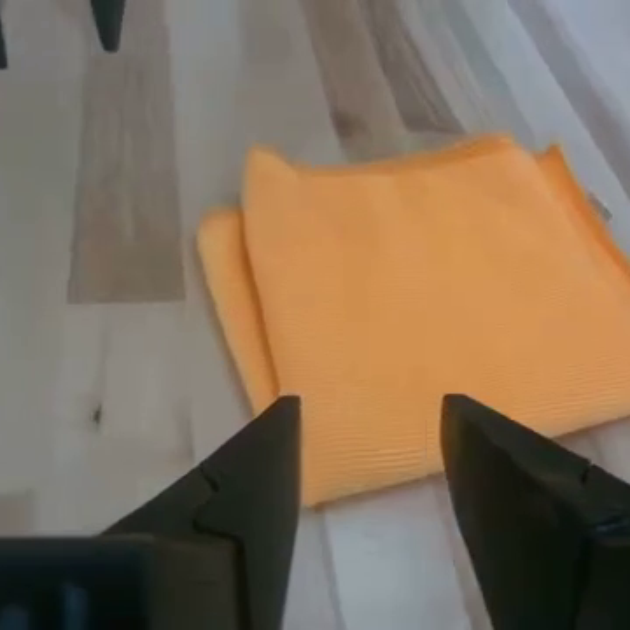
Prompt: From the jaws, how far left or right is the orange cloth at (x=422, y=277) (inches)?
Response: 1.4 inches right

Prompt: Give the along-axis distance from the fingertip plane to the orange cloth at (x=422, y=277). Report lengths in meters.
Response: 0.148 meters

